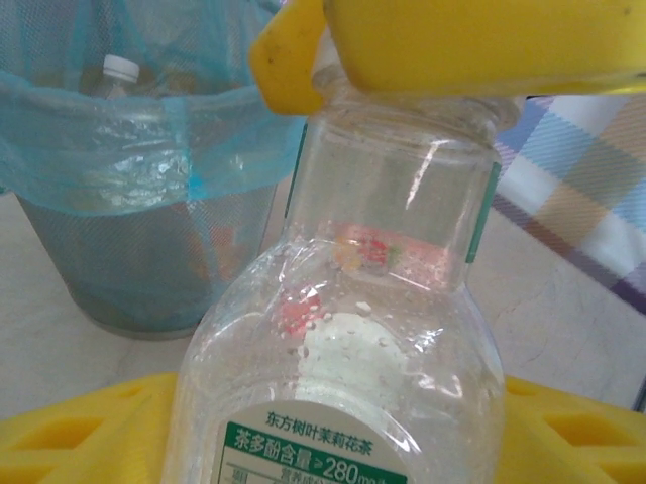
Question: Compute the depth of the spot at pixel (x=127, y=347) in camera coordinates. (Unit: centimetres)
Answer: I'd say 40.5 centimetres.

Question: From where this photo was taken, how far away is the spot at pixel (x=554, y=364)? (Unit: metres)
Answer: The camera is 0.503 metres from the spot at pixel (x=554, y=364).

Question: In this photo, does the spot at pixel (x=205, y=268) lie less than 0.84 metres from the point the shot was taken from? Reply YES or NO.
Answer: YES

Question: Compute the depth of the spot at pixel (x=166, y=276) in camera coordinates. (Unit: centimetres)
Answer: 34.2 centimetres.

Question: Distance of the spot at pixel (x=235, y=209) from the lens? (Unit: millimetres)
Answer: 328 millimetres, roughly.

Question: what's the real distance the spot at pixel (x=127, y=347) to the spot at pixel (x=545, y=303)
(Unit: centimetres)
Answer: It's about 55.8 centimetres.

